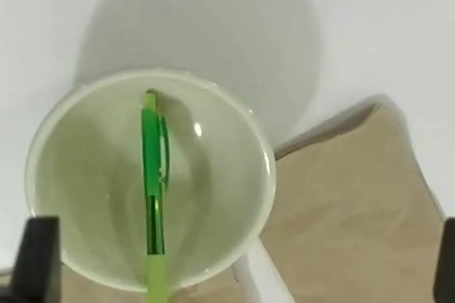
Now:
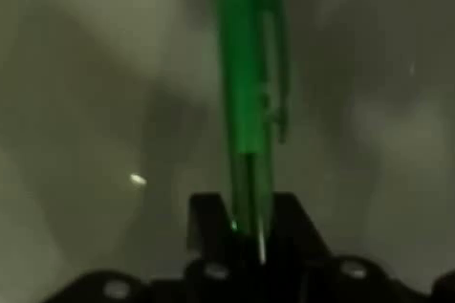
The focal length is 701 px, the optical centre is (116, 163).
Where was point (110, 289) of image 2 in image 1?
on the gripper
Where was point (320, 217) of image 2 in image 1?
[193, 229]
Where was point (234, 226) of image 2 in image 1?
[146, 225]
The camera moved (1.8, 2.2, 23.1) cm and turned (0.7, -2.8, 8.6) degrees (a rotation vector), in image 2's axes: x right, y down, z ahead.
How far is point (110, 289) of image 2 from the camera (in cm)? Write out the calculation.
Match in image 1: it moves with the camera, so can't triangulate
Estimated depth ≈ 11.8 cm
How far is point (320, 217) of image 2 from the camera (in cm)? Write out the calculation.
Match in image 1: (193, 229)
Lens distortion: small
Without the rotation = (193, 229) rotated by (-0.7, 2.8, -8.6) degrees = (238, 223)
Disparity in x = 238 - 320 = -82 px
Pixels from centre = 238 - 116 = 122 px
Depth = (focal length × move right - pixels from centre × move ahead) / disparity = (701 × 1.8 - 122 × 23.1) / (-82) = (1261.8 - 2818.2) / (-82) = -1556.4 / (-82) = 19.0 cm
